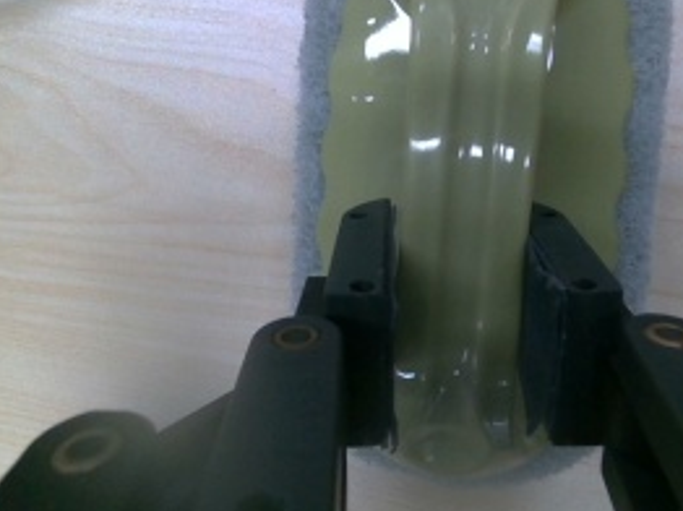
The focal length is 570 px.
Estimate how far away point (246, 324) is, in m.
0.160
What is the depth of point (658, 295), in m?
0.147
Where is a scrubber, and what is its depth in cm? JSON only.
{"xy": [488, 35], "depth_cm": 9.2}
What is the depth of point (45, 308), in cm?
16.6
